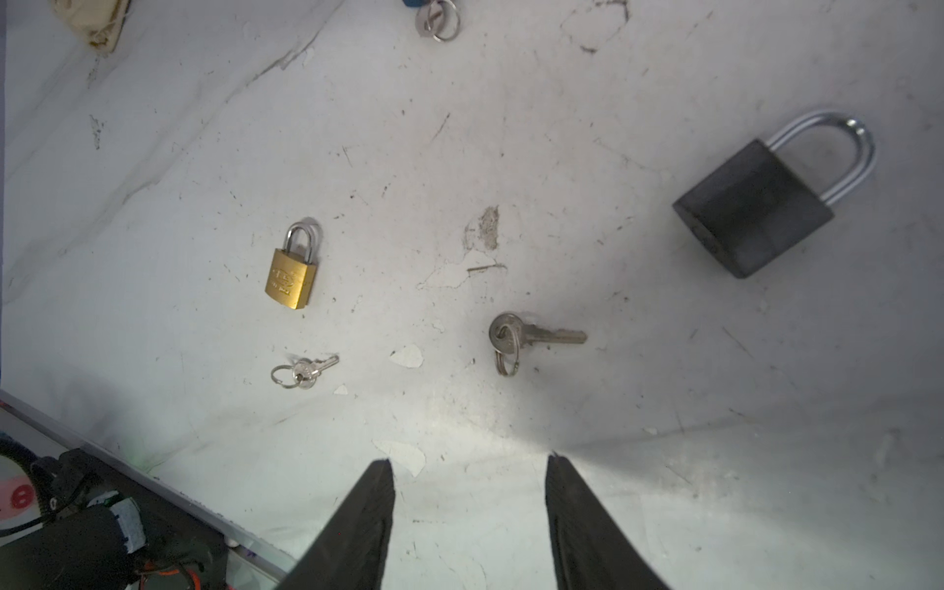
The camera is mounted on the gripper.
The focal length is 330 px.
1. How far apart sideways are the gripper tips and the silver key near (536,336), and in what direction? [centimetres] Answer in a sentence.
Laterally, the silver key near (536,336) lies away from the gripper tips by 3.1 cm to the right.
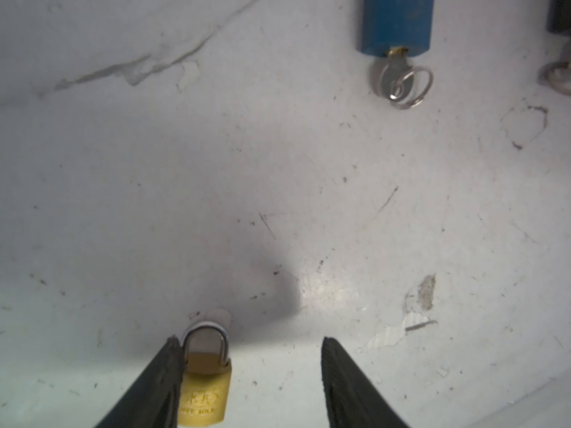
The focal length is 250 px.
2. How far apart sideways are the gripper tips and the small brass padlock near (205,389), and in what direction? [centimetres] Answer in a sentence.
Laterally, the small brass padlock near (205,389) lies away from the gripper tips by 1.9 cm to the left.
